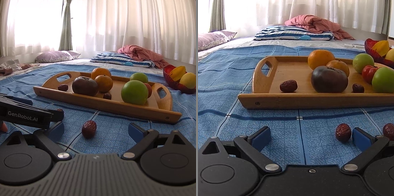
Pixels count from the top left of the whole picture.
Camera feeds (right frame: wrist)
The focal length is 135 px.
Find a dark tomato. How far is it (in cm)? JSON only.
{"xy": [329, 79], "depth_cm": 22.0}
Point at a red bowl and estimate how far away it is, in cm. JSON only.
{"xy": [381, 59], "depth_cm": 51.0}
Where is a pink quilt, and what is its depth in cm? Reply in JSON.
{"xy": [318, 26], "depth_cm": 108.5}
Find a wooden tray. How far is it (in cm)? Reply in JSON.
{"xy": [295, 100], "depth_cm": 20.3}
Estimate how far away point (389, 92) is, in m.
0.24
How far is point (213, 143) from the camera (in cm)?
7.3
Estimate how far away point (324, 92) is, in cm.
22.7
